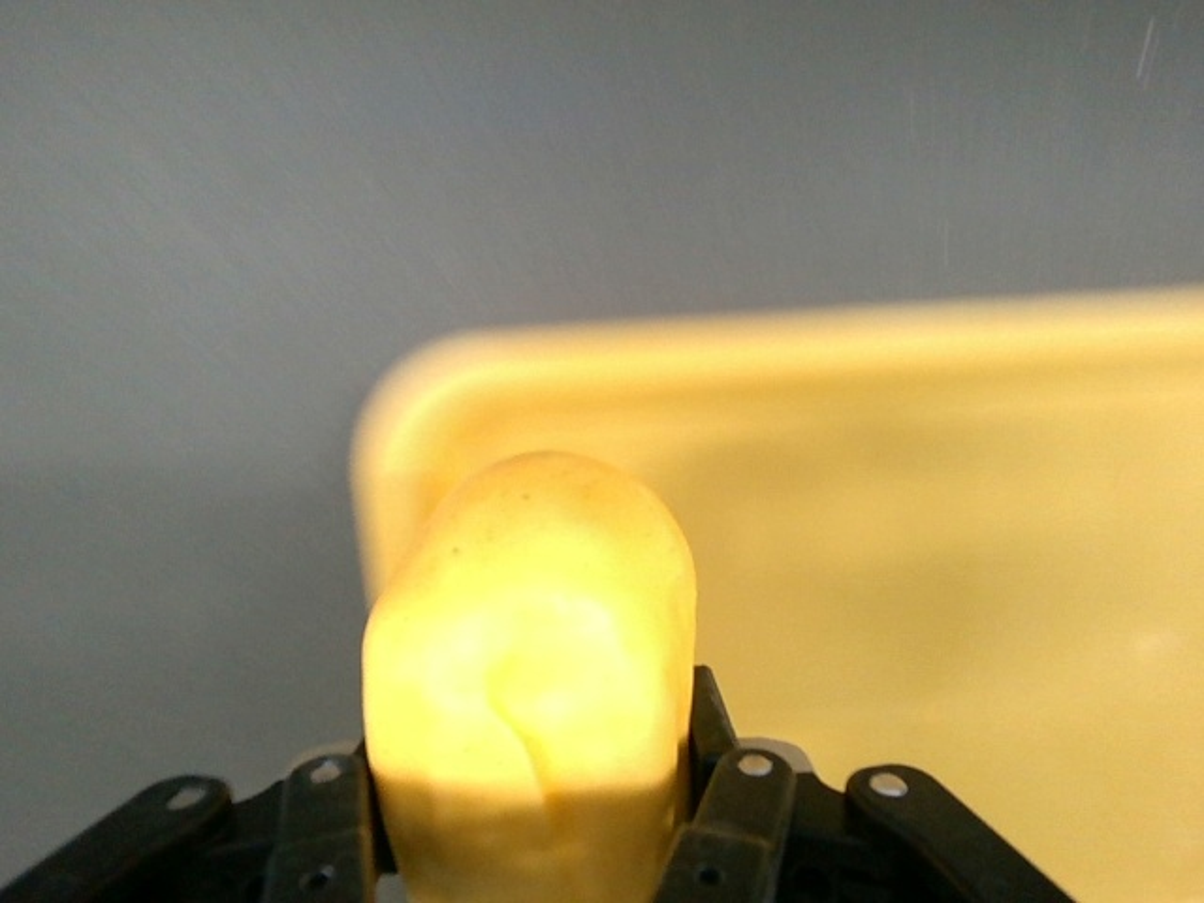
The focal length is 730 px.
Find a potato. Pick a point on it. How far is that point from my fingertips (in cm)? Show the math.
Where the fingertips would meet: pixel (562, 735), depth ≈ 16.4 cm
Potato: pixel (529, 638), depth ≈ 10.7 cm
Forward = object depth - fingertip depth = 10.7 - 16.4 = -5.7 cm
Right of the fingertips ≈ -0.1 cm
Down from the fingertips ≈ -3.6 cm
Straight-line distance = √(forward² + right² + down²) = √((-5.7)² + (-0.1)² + (-3.6)²) = 6.7 cm
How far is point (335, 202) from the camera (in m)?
0.203
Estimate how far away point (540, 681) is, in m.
0.107
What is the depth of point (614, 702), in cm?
10.9
